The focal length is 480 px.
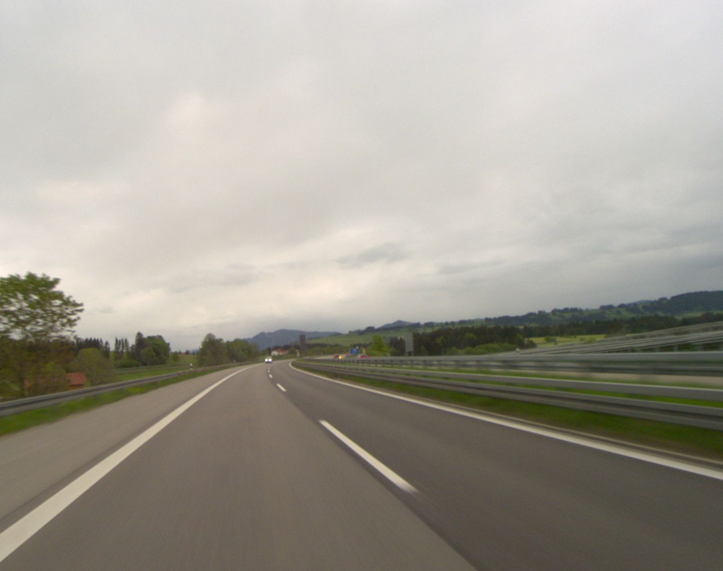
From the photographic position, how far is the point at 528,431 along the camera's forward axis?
11.0m

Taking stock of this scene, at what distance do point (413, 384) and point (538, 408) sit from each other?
7.87m

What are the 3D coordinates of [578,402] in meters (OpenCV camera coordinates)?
(3.99, 2.32, 10.43)

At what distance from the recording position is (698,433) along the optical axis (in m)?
8.05

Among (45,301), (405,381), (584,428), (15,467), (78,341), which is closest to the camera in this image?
(15,467)

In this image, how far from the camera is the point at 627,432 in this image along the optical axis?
918cm

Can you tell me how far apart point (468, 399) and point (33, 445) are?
38.3ft

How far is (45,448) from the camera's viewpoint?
26.1 ft

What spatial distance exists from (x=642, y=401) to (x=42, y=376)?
26.5 meters

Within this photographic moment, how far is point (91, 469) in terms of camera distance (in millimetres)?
6345

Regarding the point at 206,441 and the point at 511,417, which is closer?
the point at 206,441

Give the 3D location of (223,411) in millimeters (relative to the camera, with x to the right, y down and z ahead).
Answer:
(-4386, 3946, 14505)

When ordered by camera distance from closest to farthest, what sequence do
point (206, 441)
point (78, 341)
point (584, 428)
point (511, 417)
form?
1. point (206, 441)
2. point (584, 428)
3. point (511, 417)
4. point (78, 341)

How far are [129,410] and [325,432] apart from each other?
326 inches

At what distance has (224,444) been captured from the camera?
8696 millimetres

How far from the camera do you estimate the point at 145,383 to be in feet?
77.9

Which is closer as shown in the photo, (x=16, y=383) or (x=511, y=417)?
(x=511, y=417)

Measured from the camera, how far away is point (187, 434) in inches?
389

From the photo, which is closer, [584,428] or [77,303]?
[584,428]

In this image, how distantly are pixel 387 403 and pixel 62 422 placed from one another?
34.7ft

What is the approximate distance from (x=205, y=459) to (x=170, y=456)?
734 mm

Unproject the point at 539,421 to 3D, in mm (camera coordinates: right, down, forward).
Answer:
(3615, 2941, 11236)

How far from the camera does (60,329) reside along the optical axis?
986 inches
